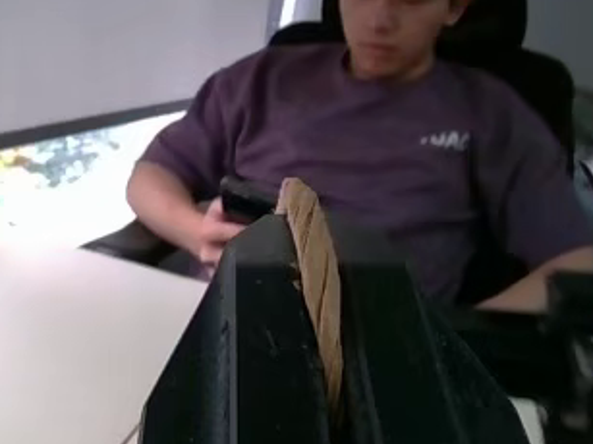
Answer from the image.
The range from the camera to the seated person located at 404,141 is 1.04m.
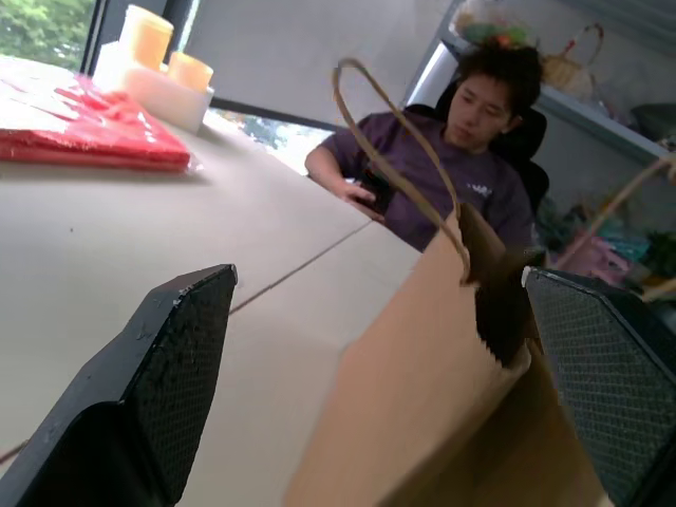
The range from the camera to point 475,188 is 1.07m.
